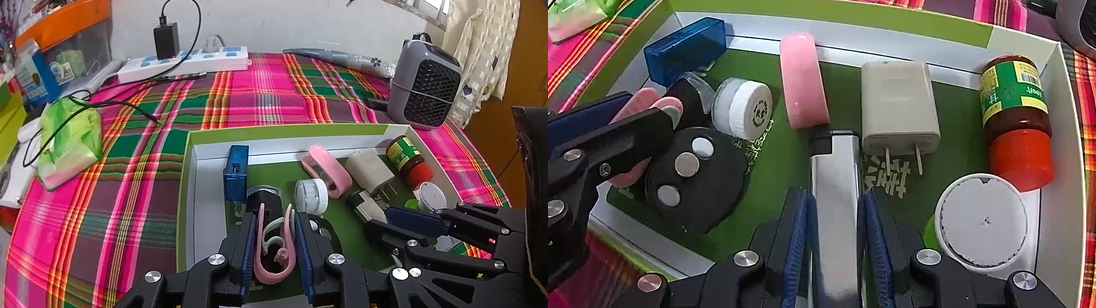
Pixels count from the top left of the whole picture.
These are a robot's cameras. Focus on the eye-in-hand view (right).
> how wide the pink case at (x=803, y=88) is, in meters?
0.018
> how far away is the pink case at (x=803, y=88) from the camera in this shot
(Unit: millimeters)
140
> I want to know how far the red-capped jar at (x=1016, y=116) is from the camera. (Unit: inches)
4.4
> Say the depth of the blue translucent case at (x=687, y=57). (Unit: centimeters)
16.3
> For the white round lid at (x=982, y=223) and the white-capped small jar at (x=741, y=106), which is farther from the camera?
white-capped small jar
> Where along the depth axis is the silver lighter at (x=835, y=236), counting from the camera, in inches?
4.4
